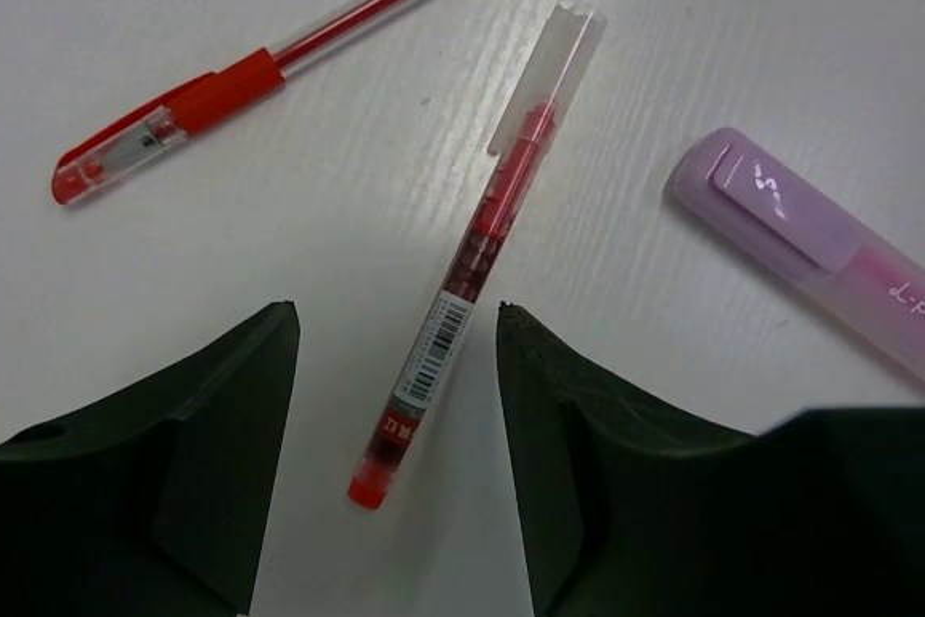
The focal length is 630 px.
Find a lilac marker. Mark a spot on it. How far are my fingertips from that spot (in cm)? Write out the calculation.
Where the fingertips would meet: pixel (391, 321), depth ≈ 14.9 cm
Lilac marker: pixel (797, 234), depth ≈ 16.1 cm
Forward = object depth - fingertip depth = 16.1 - 14.9 = 1.2 cm
Right of the fingertips ≈ 10.5 cm
Down from the fingertips ≈ -2.1 cm
Distance = √(forward² + right² + down²) = √(1.2² + 10.5² + (-2.1)²) = 10.8 cm
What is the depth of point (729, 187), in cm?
16.3
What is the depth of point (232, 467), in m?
0.104
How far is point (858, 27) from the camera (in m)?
0.174
